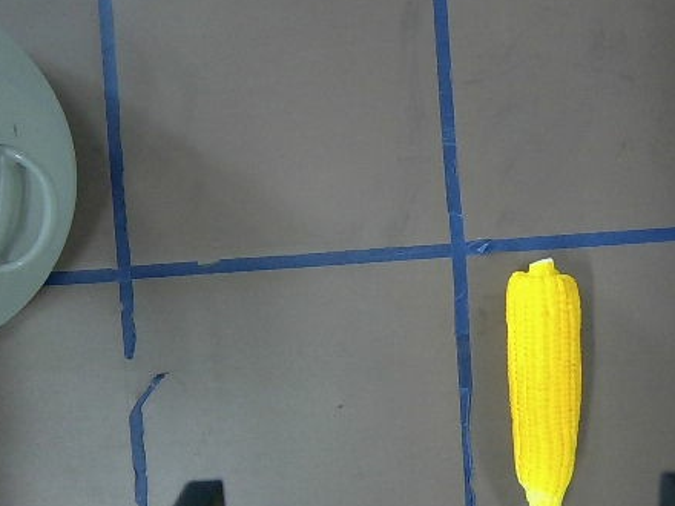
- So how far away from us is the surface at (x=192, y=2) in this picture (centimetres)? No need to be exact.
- 52 cm
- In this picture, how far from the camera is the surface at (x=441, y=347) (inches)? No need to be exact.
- 20 in
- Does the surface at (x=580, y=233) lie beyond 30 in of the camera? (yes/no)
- no
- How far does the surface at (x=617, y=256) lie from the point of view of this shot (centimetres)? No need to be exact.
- 50 cm
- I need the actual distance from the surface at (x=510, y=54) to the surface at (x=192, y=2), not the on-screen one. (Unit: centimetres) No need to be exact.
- 23 cm
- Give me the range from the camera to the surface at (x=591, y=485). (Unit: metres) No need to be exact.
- 0.51 m
